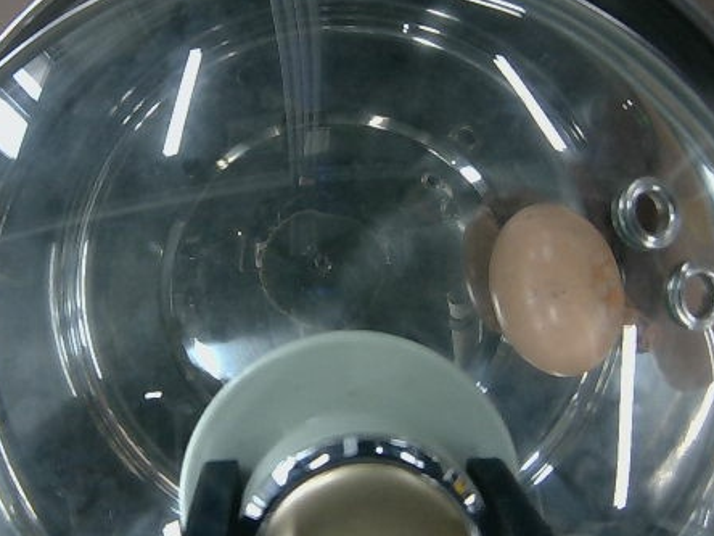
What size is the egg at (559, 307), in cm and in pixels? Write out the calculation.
Real span: about 5.7 cm
Endpoints: (536, 204), (575, 374)
Span in the image = sqrt((575 - 536)^2 + (374 - 204)^2) = 174 px
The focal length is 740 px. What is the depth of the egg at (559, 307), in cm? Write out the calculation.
Depth = focal length * real span / span in the image = 740 * 5.7 / 174 = 24.2 cm
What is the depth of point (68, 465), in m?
0.231
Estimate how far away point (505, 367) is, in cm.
26.6
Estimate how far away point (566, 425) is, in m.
0.253
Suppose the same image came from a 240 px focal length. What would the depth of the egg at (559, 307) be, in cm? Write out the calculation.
Depth = focal length * real span / span in the image = 240 * 5.7 / 174 = 7.9 cm
